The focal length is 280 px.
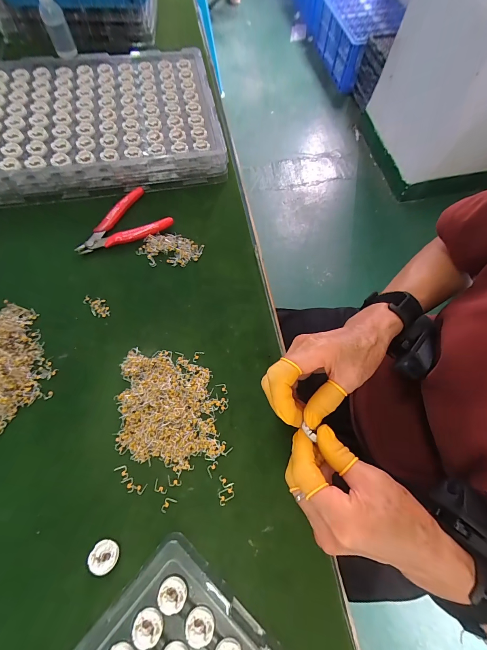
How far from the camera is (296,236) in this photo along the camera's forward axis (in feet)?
4.065

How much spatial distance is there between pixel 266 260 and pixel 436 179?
81.2 cm

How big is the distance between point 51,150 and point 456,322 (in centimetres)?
53.3

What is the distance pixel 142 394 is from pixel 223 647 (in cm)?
21.6

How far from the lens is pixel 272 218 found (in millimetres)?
1324

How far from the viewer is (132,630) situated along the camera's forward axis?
0.748ft

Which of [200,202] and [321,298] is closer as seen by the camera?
[200,202]

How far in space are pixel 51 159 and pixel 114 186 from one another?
83 millimetres

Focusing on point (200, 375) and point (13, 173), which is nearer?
point (200, 375)

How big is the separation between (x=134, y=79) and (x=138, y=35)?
192 millimetres

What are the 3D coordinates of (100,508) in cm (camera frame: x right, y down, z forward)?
(-13.4, 17.1, 26.5)

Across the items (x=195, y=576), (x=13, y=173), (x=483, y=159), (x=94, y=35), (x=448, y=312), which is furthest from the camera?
(x=483, y=159)

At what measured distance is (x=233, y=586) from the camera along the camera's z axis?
0.819 ft

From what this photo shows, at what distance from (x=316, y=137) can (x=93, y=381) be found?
5.552 ft

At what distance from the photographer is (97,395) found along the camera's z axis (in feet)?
0.995

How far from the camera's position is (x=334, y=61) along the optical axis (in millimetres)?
1663

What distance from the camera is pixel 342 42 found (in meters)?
1.588

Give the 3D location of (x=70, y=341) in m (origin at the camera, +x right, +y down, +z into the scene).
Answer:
(-0.196, 0.019, 0.323)

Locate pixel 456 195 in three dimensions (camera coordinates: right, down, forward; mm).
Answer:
(983, -595, 1307)

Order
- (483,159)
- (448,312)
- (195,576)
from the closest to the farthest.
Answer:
(195,576) < (448,312) < (483,159)

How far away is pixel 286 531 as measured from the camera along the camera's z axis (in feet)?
0.868

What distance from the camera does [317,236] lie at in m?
1.258

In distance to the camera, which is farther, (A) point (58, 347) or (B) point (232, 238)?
(B) point (232, 238)
